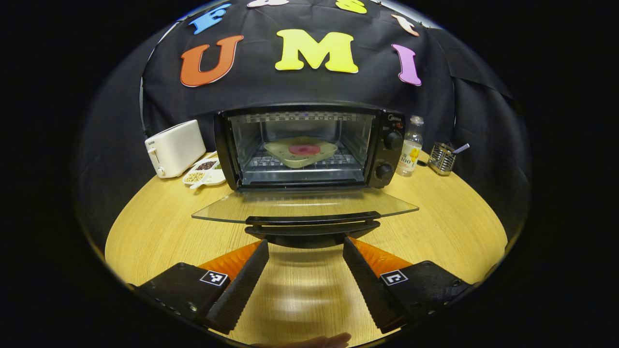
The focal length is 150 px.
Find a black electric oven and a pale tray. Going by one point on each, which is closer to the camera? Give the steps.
Black electric oven: at (309, 145), depth: about 35.7 cm
Pale tray: at (285, 157), depth: about 30.3 cm
Comparison: 30.3 < 35.7
Answer: pale tray
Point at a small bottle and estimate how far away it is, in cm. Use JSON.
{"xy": [411, 147], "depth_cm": 30.7}
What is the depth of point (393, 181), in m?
0.334
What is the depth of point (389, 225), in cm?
22.1
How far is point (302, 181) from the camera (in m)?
0.286
